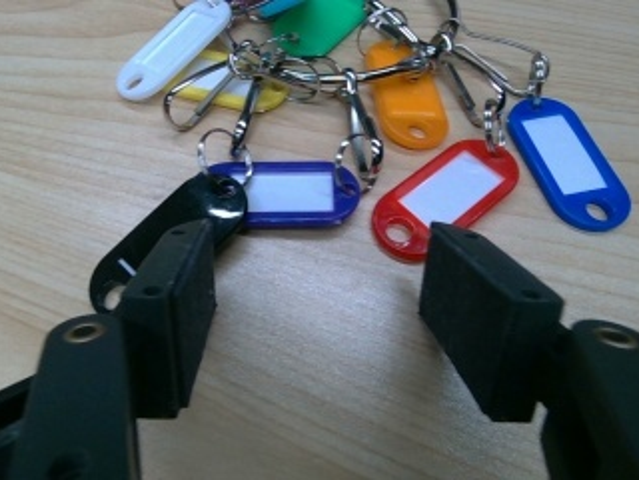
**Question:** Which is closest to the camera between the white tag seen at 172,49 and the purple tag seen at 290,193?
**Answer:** the purple tag

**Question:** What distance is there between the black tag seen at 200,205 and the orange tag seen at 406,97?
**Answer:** about 0.075 meters

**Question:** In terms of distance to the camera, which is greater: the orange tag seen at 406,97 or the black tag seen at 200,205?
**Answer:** the orange tag

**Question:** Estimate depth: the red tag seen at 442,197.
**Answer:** about 0.122 meters

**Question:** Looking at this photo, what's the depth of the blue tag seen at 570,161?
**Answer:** about 0.128 meters

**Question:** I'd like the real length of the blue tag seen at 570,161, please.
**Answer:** about 0.048 meters

